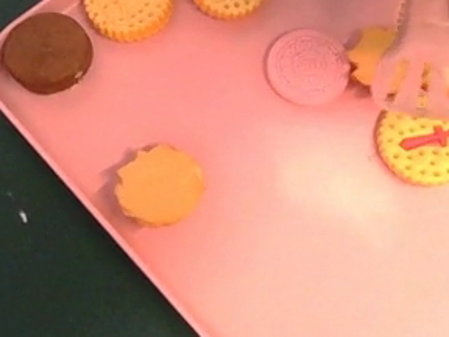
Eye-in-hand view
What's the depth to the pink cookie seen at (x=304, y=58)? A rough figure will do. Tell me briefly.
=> About 36cm from the camera.
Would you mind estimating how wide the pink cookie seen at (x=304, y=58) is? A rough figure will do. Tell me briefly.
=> Somewhere near 4cm.
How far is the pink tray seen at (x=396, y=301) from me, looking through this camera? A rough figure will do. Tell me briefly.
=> I'd estimate 31cm.
